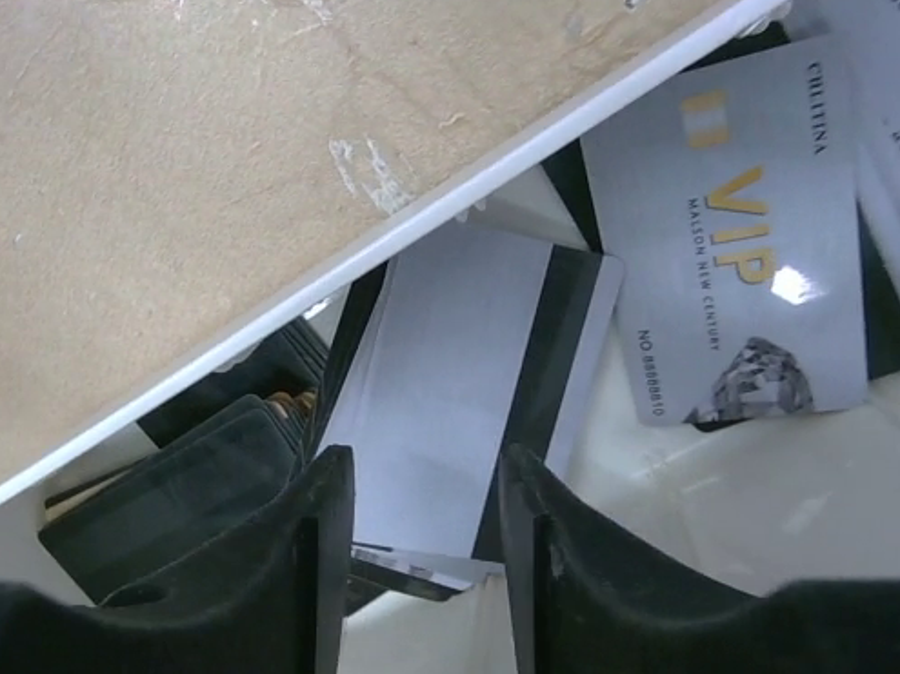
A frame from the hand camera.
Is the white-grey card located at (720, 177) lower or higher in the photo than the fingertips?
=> higher
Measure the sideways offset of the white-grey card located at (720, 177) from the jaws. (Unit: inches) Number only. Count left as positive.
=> -2.6
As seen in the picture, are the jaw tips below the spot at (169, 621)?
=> no
